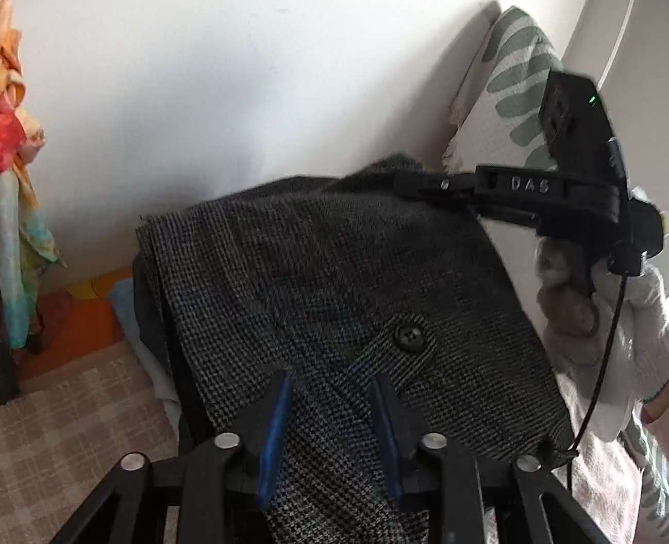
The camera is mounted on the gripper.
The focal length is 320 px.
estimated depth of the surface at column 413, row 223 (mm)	200
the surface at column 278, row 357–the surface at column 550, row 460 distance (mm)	152
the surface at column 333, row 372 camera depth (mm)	133
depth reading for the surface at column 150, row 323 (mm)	160
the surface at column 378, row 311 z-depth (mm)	157
